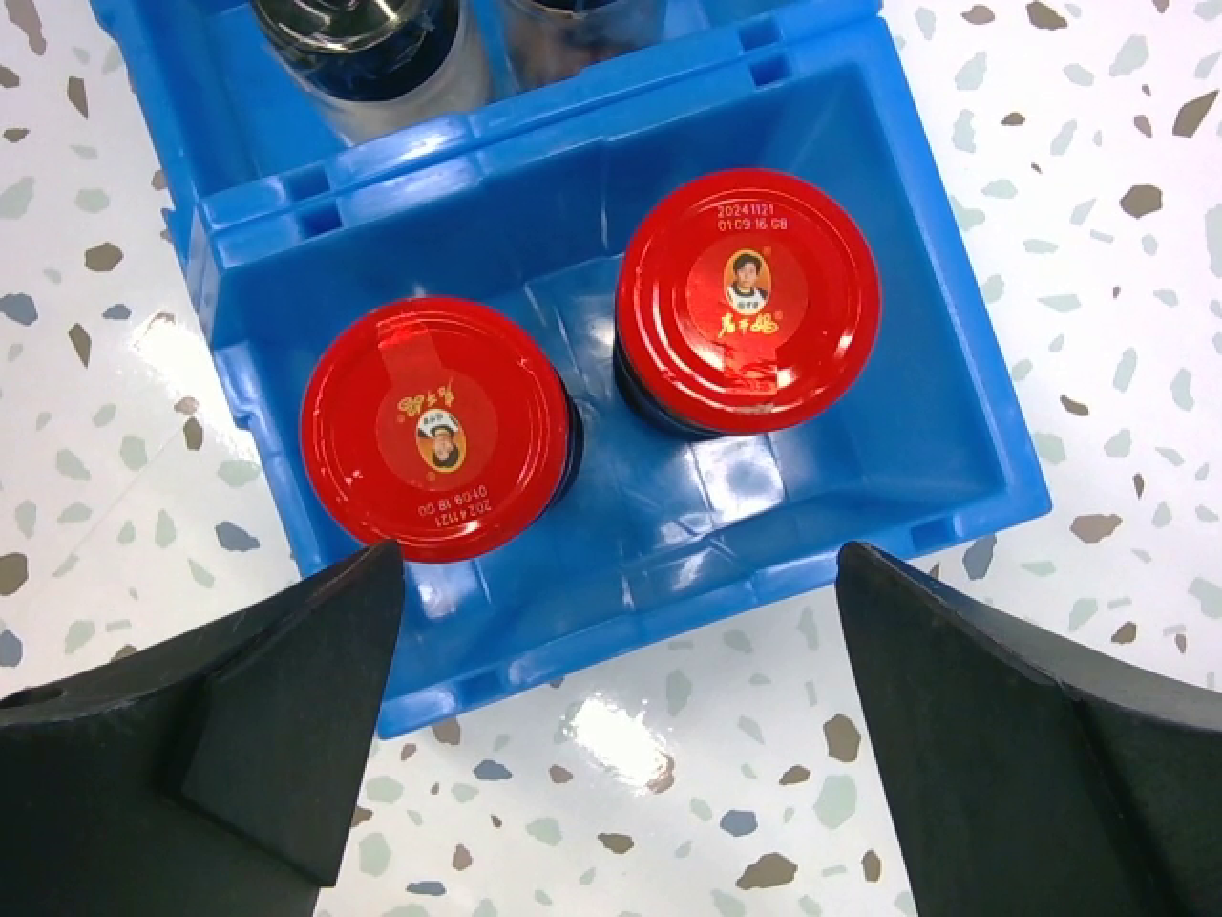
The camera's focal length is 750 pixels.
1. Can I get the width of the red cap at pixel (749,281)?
Approximately 65 mm
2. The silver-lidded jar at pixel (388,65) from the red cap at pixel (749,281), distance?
Approximately 126 mm
